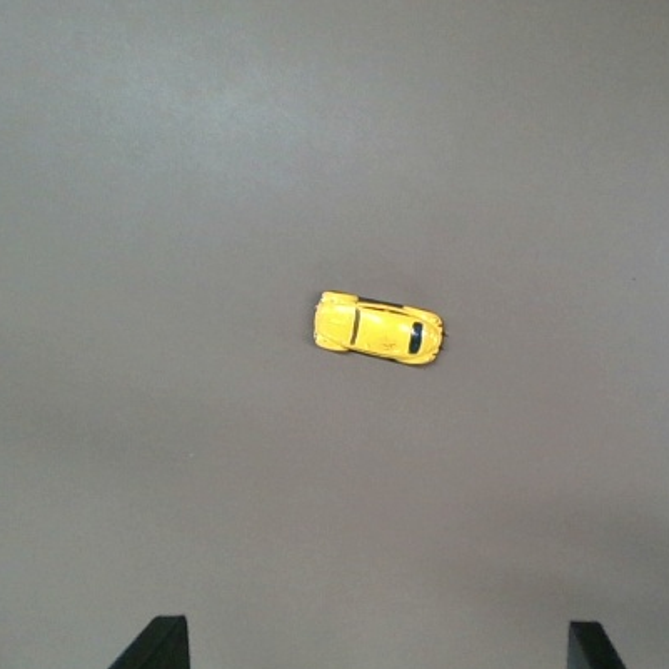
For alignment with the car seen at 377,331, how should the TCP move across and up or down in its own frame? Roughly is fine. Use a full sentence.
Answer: The planar move that aligns the end effector with the car seen at 377,331 is 2 centimetres left and 7 centimetres up.
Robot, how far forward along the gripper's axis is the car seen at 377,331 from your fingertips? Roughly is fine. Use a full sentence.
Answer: The approach-axis offset between the TCP and the car seen at 377,331 is 37 centimetres.
